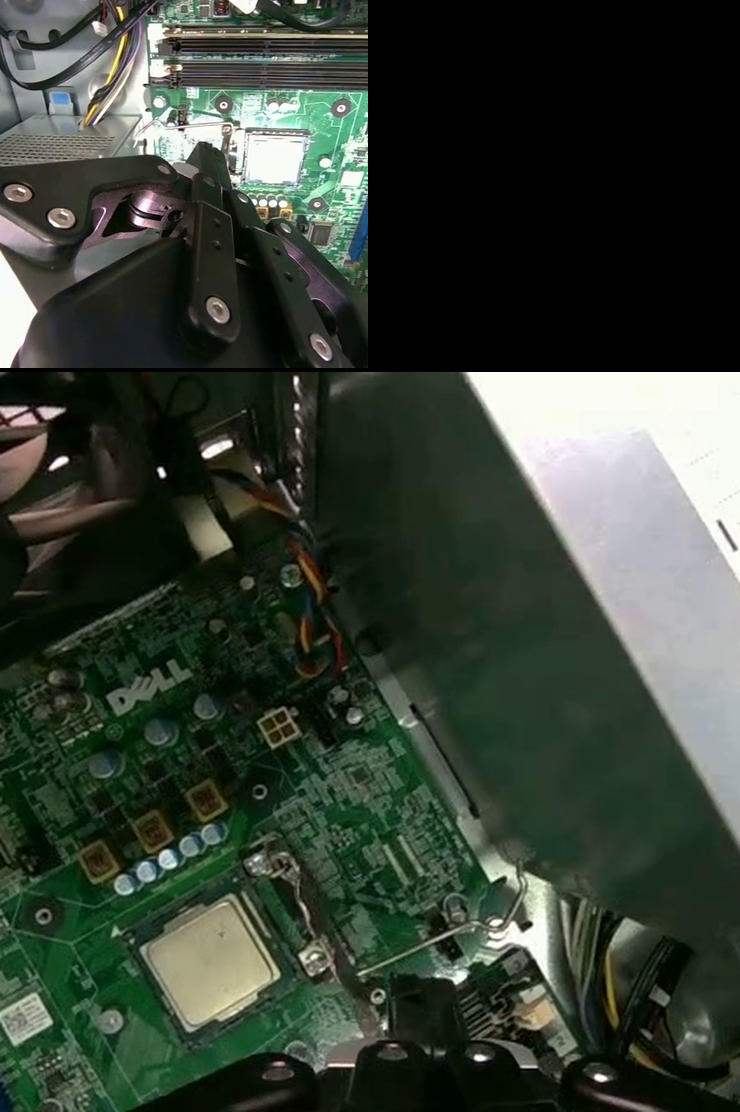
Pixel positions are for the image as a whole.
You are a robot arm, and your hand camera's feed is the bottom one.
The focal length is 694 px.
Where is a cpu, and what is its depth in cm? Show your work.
Location: (205, 959)
Edges: (161, 990), (266, 933)
Span in pixels = √((266 − 161)² + (990 − 933)²) = 119 px
Real span ≈ 3.5 cm
Depth = focal length × real span ÷ span in pixels = 694 × 3.5 ÷ 119 = 20.4 cm
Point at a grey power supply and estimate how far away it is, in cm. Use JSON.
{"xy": [662, 579], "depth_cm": 8.8}
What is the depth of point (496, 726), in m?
0.160
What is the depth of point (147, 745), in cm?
21.7
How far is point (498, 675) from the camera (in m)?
0.138
